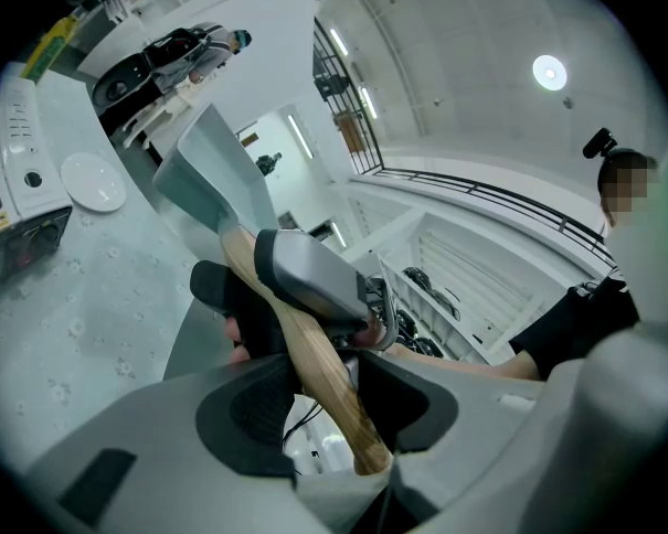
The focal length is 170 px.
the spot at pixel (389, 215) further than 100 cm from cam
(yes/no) yes
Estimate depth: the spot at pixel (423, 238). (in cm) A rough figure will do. 244 cm
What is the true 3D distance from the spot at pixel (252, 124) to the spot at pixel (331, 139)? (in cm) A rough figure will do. 240 cm
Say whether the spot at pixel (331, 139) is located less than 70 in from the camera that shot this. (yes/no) no
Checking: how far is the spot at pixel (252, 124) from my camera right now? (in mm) 1551 mm
